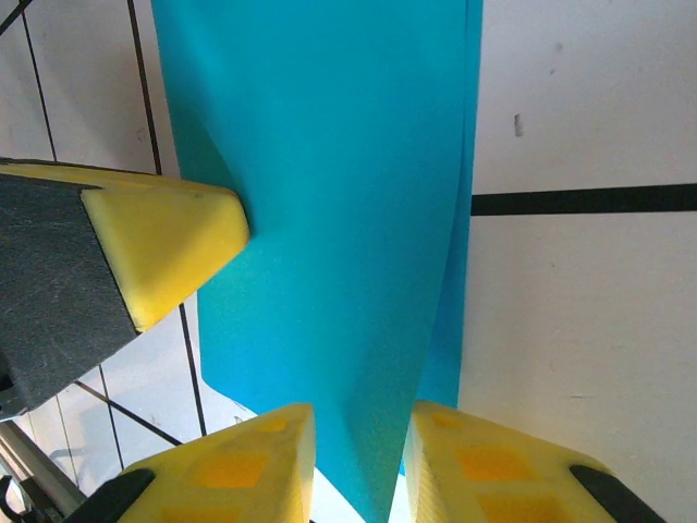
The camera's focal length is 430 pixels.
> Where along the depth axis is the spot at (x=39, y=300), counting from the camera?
3.7 inches
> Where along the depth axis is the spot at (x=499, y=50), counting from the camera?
2.9 inches
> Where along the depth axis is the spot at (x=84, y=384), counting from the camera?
10.2 inches
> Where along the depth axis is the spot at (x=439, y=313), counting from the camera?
3.6 inches
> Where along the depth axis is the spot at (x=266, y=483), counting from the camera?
2.4 inches
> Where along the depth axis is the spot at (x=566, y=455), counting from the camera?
2.6 inches
